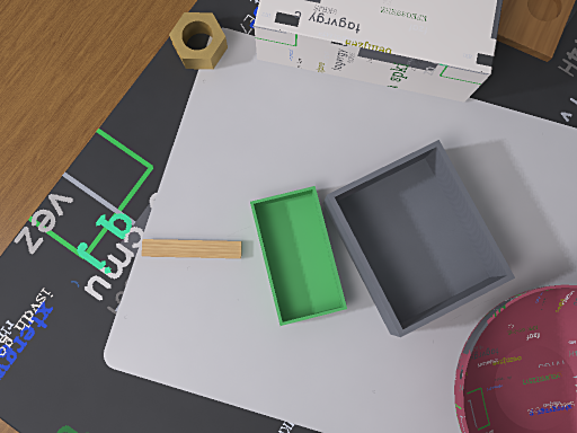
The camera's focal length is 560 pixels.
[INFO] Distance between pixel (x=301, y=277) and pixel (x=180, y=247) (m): 0.096
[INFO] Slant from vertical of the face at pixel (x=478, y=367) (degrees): 56
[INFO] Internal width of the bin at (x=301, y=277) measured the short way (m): 0.046
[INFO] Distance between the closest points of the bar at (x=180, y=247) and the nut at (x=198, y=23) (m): 0.141
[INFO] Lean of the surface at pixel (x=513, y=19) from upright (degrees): 90
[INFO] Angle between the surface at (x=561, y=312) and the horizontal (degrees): 42
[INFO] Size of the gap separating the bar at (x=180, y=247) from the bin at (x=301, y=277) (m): 0.014
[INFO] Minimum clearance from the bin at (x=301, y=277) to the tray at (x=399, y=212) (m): 0.005
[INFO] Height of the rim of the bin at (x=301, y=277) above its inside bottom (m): 0.016
